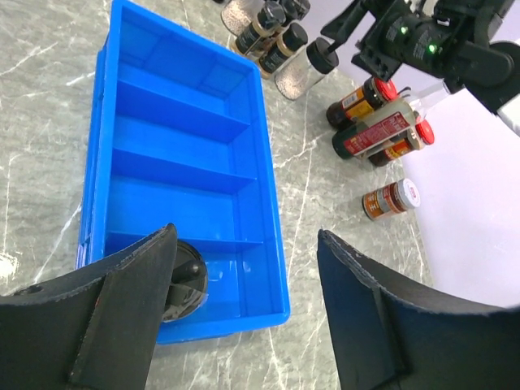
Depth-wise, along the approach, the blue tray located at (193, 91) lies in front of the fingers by 0.336 m.
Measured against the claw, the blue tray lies left.
